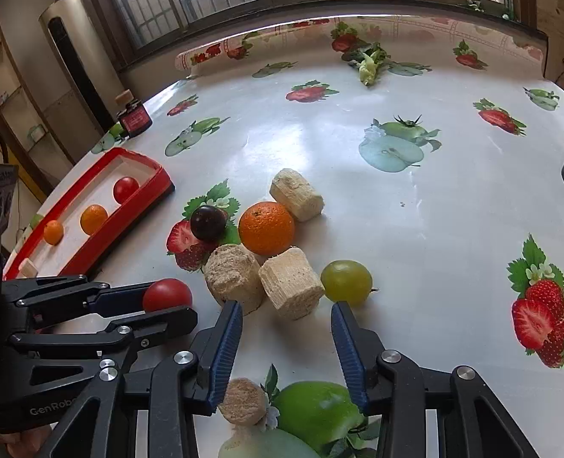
> Determine whether the red-and-black box near (134, 118) is positioned farther from the camera than the dark grape near (208, 223).
a: No
b: Yes
b
> Which is closest to the camera between the green grape near (346, 280) and the small beige chunk near (242, 399)?
a: the small beige chunk
b: the green grape
a
> Measured from the camera, is the spot at (205, 401) farther than the spot at (83, 178)?
a: Yes
b: No
b
> Please report the distance between the lens and the spot at (317, 329).
a: 0.290 meters
b: 0.138 meters
b
> Which one is more distant from the lens: the spot at (241, 77) or the spot at (390, 237)?
a: the spot at (241, 77)
b: the spot at (390, 237)
a
> What depth would a depth sensor at the camera report for the spot at (353, 365)?
a: 0.048 meters
b: 0.125 meters
c: 0.077 meters
d: 0.030 meters
c
